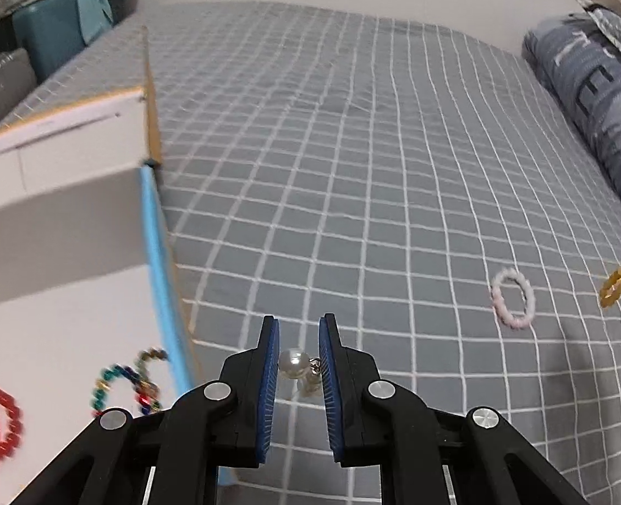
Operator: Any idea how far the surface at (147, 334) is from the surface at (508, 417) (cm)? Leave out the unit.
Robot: 33.8
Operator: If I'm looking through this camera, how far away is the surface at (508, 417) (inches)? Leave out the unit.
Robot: 9.7
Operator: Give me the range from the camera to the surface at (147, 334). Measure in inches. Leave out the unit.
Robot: 10.6
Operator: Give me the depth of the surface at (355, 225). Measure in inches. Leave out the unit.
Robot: 15.1
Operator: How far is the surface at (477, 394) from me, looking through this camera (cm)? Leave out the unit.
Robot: 26.0
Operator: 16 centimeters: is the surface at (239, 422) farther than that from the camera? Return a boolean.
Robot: false
